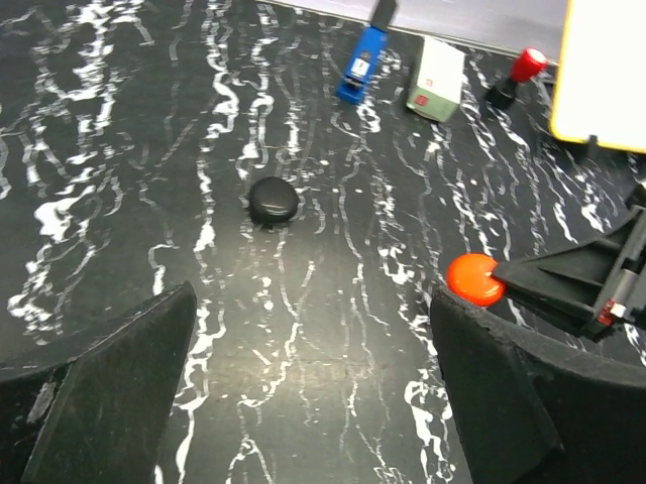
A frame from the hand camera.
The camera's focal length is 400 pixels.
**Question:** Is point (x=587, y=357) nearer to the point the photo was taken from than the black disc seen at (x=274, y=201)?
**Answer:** Yes

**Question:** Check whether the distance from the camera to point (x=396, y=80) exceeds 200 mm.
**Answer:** Yes

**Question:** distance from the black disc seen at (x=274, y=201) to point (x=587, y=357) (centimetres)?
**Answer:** 31.5 cm

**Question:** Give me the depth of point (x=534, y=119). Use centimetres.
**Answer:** 56.5 cm

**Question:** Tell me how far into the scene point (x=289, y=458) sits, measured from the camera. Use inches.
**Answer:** 11.8 in

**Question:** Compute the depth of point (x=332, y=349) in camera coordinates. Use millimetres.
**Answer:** 346 mm

